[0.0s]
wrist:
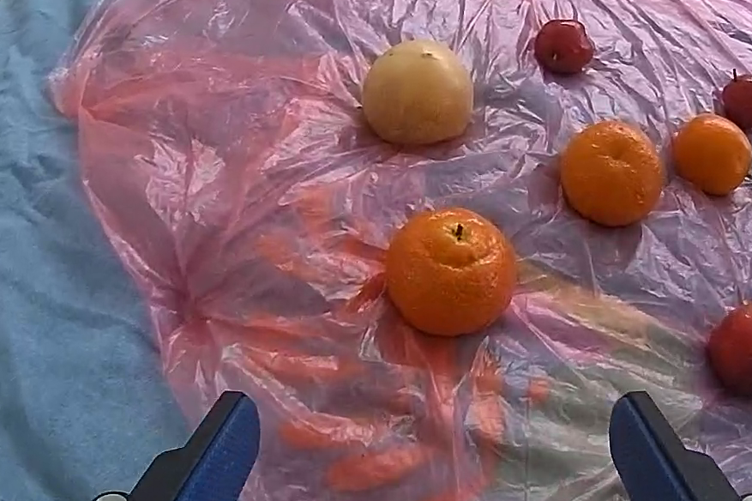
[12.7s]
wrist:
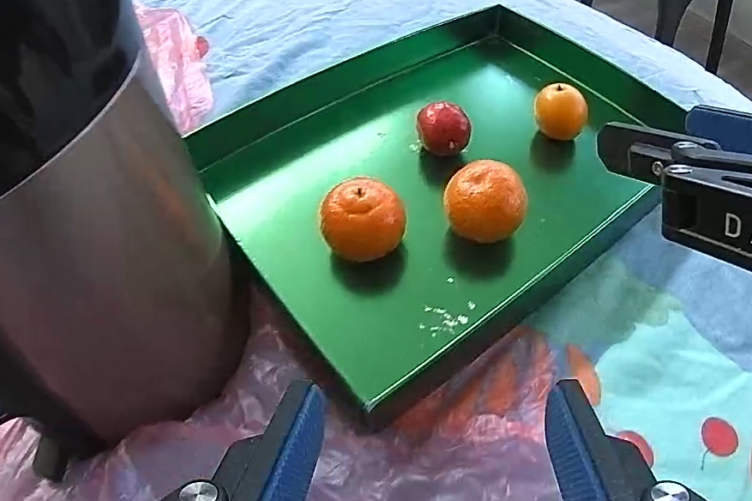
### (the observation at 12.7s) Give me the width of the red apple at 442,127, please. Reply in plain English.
3.4 cm wide.

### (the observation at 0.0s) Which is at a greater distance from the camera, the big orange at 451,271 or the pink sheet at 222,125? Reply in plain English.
The pink sheet is the farther one.

